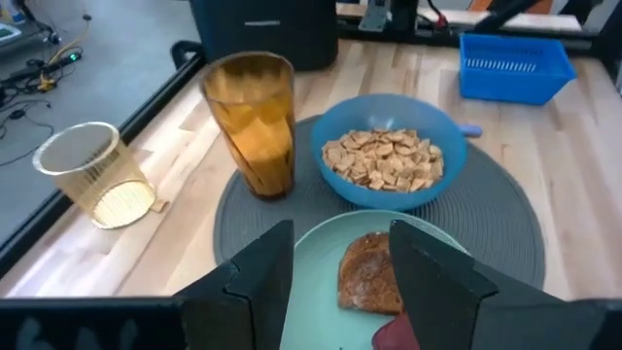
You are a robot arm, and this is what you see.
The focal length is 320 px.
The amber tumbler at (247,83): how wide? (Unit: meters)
0.071 metres

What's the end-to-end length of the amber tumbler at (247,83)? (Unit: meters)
0.148 metres

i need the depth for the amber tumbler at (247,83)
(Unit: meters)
0.336 metres

